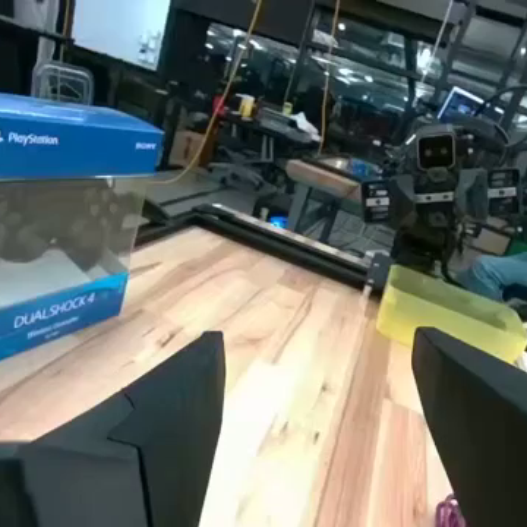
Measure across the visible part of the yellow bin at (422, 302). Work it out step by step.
Physical span: about 17.8 cm
Edges: (383, 297), (523, 350)
Span in pixels = sqrt((523 - 383)^2 + (350 - 297)^2) = 150 px
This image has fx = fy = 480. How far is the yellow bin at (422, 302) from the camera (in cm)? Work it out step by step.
Depth = focal length * physical span / span in pixels = 480 * 17.8 / 150 = 57.0 cm
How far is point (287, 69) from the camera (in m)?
4.316
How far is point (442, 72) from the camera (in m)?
4.029
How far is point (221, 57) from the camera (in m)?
4.322
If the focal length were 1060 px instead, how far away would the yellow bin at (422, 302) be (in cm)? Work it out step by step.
Depth = focal length * physical span / span in pixels = 1060 * 17.8 / 150 = 125.8 cm
